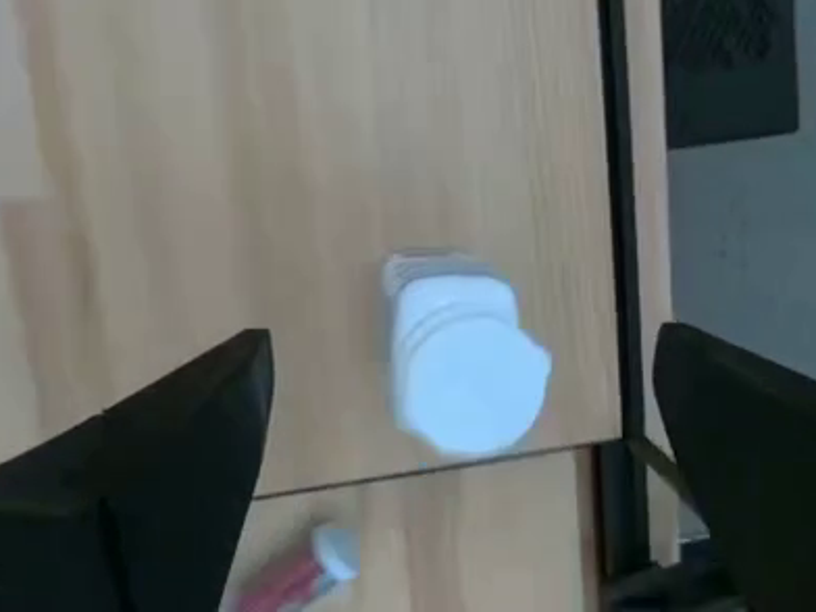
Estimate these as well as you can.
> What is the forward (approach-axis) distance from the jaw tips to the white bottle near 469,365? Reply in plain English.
Only counting the approach direction, the white bottle near 469,365 is forward of the fingertip plane by 6 cm.
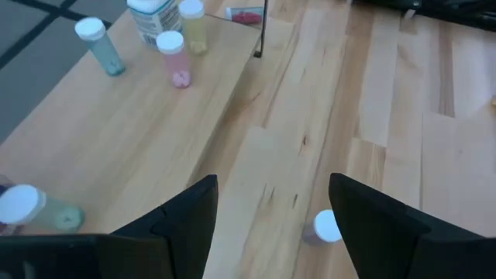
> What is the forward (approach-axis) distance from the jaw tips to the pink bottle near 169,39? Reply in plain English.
Only counting the approach direction, the pink bottle near 169,39 is forward of the fingertip plane by 17 cm.
